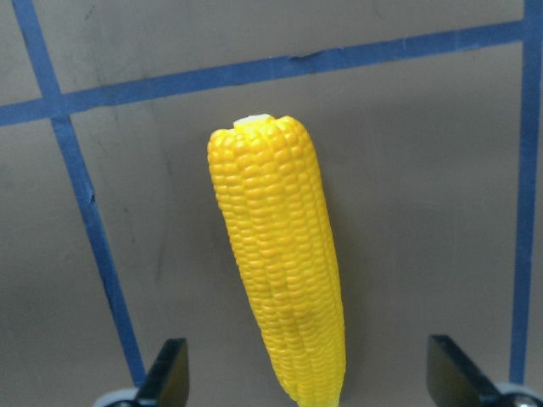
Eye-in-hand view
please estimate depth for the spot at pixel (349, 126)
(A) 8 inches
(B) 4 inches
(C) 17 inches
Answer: A
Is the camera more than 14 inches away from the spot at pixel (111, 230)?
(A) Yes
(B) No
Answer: B
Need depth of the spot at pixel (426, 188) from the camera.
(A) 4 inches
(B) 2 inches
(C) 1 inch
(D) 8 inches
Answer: D
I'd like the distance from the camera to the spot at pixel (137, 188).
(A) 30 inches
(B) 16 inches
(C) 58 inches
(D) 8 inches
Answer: D
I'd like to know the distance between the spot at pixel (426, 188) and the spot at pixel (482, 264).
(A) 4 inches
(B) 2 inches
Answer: B
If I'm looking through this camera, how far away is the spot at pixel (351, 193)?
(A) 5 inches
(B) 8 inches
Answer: B
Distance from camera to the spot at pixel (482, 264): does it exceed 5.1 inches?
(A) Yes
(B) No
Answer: A
